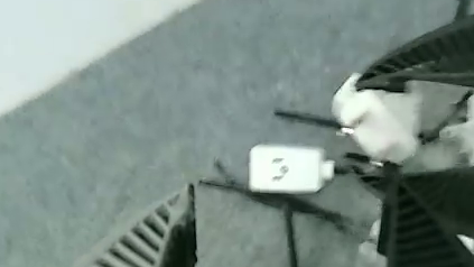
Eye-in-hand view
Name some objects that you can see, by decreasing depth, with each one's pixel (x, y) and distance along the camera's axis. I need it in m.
1. black cable tie: [295, 116], 0.393 m
2. black cable tie: [461, 104], 0.371 m

